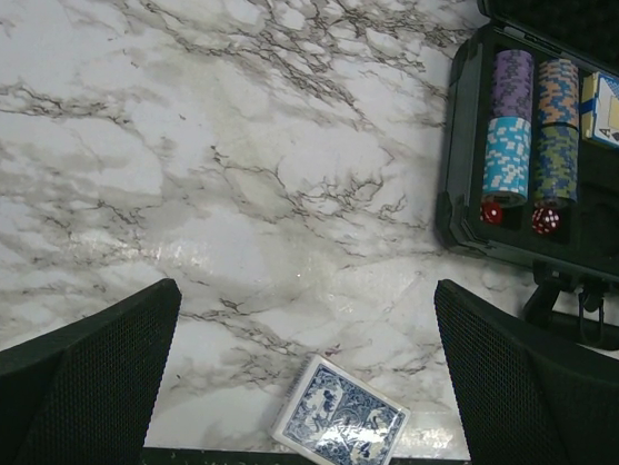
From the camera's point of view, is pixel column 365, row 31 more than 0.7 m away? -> no
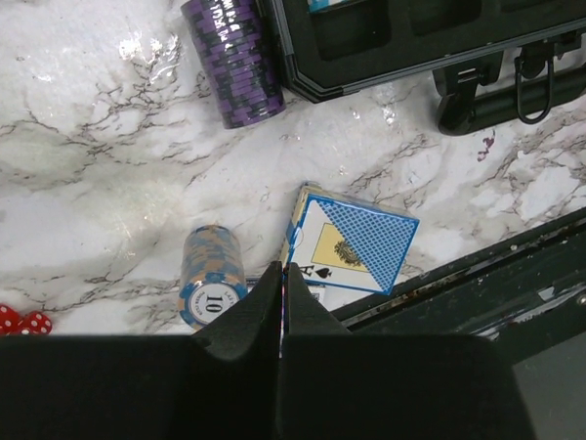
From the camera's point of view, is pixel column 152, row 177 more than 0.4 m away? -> no
